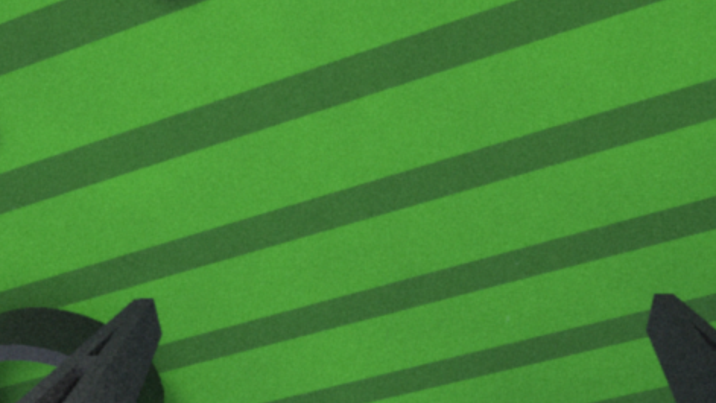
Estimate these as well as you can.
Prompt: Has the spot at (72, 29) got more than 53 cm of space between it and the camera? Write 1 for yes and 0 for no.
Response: 0

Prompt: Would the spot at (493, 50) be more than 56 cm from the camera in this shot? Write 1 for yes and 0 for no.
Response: 0

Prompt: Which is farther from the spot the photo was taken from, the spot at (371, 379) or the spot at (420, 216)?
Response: The spot at (371, 379).

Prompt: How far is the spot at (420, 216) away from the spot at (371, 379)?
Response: 9.1 cm.

